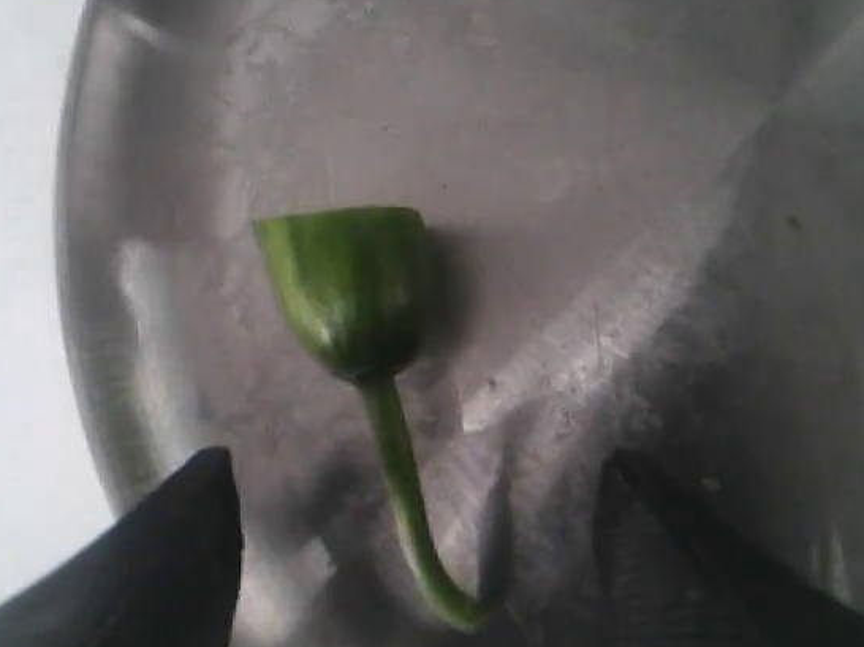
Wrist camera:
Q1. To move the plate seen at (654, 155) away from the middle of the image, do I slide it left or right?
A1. right

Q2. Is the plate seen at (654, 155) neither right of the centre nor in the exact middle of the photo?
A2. no

